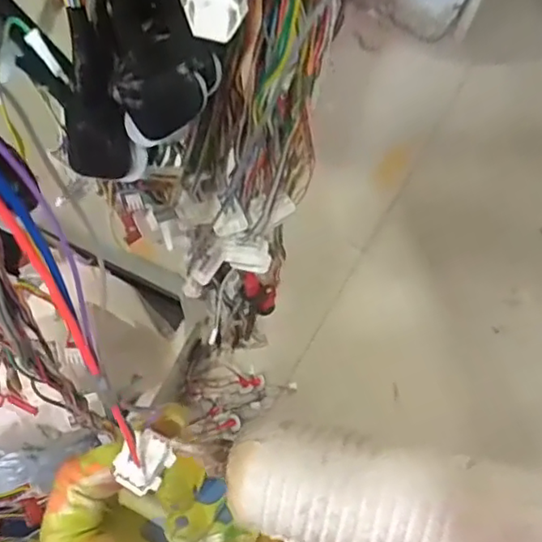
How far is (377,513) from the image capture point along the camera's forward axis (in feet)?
0.549

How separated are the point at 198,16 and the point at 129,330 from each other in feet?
1.757

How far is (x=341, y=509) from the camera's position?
169 millimetres

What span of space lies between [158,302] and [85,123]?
60.2 cm

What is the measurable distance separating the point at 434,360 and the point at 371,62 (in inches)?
28.62

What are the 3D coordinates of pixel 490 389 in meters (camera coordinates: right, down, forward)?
(0.475, 0.272, 1.299)

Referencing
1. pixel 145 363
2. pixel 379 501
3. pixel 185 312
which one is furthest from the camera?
pixel 185 312

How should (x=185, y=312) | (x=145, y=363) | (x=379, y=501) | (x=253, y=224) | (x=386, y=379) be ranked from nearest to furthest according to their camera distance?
(x=379, y=501), (x=253, y=224), (x=145, y=363), (x=185, y=312), (x=386, y=379)

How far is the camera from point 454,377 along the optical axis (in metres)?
1.292

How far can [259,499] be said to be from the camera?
17.3 cm

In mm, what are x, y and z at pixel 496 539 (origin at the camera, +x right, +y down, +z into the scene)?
(64, 77, 161)

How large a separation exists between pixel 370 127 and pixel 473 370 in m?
0.617

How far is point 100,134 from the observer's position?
0.313 meters

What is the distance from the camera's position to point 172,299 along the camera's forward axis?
0.902 metres

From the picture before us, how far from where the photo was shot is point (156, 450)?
0.673ft

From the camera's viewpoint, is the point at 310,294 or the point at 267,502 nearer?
the point at 267,502

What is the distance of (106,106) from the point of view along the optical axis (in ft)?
1.003

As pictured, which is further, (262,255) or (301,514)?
(262,255)

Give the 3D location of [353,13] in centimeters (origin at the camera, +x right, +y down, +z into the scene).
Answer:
(18.1, -58.7, 155.3)

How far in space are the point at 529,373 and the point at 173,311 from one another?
84.7 centimetres

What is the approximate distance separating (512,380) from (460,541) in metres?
1.255

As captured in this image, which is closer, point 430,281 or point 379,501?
point 379,501

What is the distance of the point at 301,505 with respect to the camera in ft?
0.559
